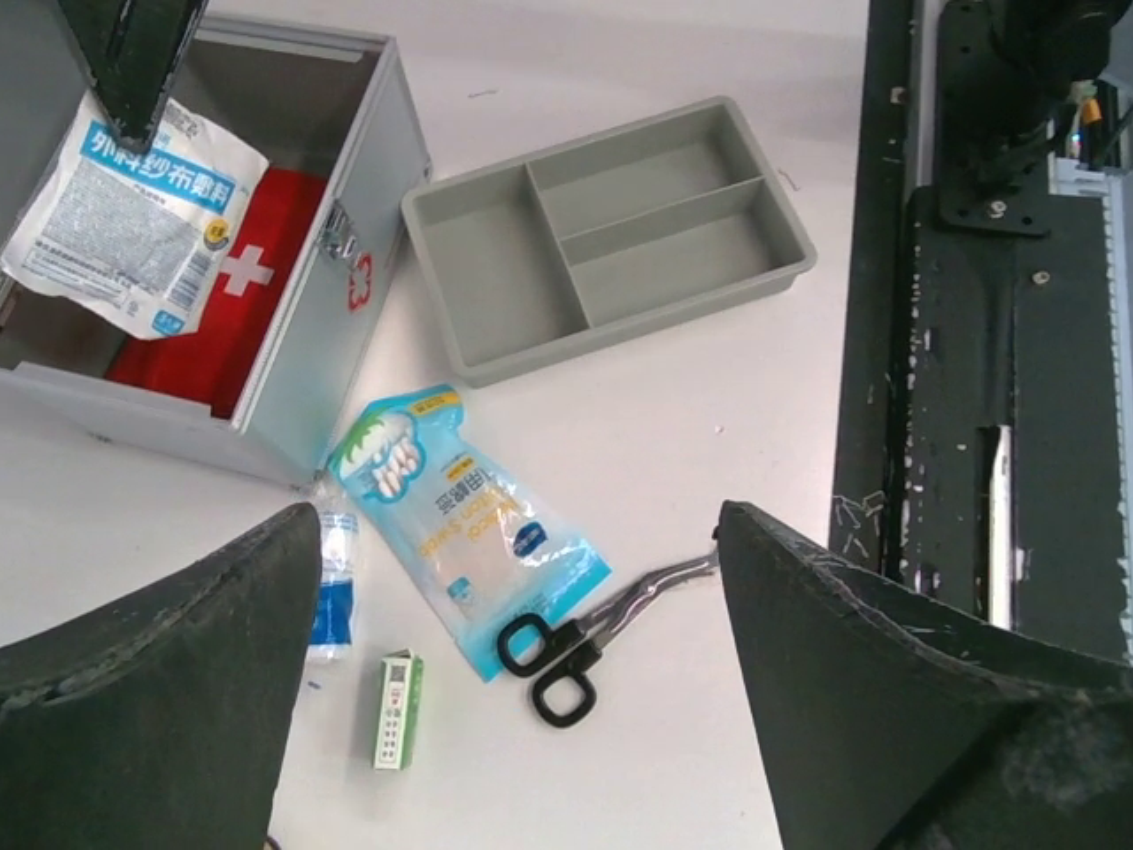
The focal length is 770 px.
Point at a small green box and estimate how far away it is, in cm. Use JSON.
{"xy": [400, 664], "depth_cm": 40.1}
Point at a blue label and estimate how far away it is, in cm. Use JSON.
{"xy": [172, 176], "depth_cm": 34.2}
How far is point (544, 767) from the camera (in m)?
0.410
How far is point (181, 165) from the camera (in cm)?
34.4
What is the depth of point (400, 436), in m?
0.460
